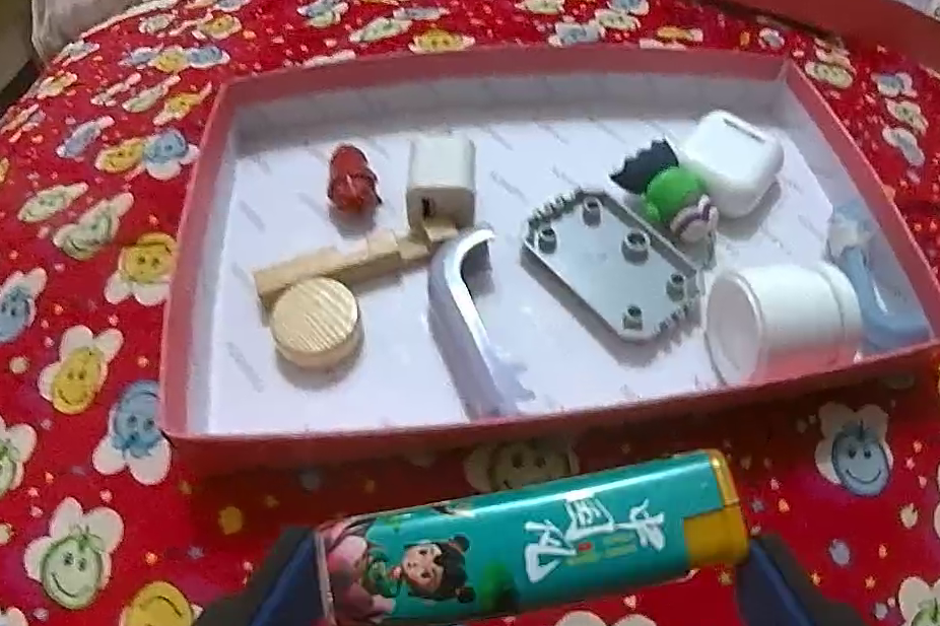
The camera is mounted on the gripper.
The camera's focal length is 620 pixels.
Input: How much distance lies between the grey plate located at (613, 261) and the teal cylindrical lighter located at (567, 540), point to point, in cm?
Output: I'd say 14.3 cm.
Input: How long is it, the figurine located at (675, 197), in cm?
Output: About 4.4 cm, I think.
Input: the teal cylindrical lighter vs the grey plate located at (613, 261), which is further away
Output: I think the grey plate.
Input: Could you tell me the width of the teal cylindrical lighter, in cm?
Output: Close to 2.2 cm.
Input: distance camera the figurine located at (675, 197)
[cm]
Output: 22.8 cm, roughly.
Input: Can you tell how far the shallow pink-rimmed cardboard tray located at (551, 119) is from the camera, in cm?
Output: About 27.2 cm.
